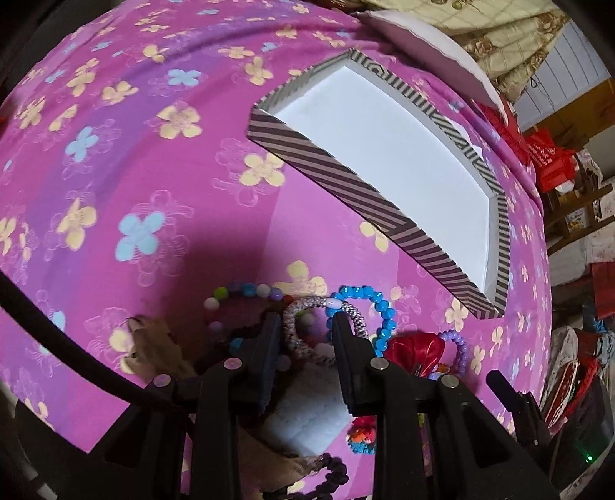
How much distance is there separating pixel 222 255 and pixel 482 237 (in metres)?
0.336

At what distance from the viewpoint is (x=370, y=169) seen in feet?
0.705

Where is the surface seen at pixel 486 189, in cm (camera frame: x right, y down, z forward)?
(30.2, -11.6, 30.3)

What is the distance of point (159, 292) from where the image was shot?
13.1 cm

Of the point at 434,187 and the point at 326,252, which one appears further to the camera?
the point at 434,187

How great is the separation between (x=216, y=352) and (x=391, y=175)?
223 millimetres

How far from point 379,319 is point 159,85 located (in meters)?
0.311

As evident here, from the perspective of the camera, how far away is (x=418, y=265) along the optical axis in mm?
211

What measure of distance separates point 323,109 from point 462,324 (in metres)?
0.283

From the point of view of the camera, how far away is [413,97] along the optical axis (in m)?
0.251

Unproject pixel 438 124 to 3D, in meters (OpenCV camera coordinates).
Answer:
(0.191, -0.195, 0.266)

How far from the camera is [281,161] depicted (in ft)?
0.606

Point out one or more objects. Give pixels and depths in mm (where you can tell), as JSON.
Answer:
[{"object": "black bead bracelet", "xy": [331, 477]}, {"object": "blue bead bracelet", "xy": [379, 308]}, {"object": "striped shallow box", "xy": [338, 175], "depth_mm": 167}, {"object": "braided pink-grey bracelet", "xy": [294, 339]}]

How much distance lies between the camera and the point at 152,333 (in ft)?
0.326

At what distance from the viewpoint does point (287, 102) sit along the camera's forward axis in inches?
7.73

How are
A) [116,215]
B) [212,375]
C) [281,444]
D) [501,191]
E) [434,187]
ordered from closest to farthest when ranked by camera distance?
[212,375], [281,444], [116,215], [434,187], [501,191]

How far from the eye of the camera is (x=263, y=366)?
3.10 inches

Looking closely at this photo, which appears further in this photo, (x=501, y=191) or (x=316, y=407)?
(x=501, y=191)
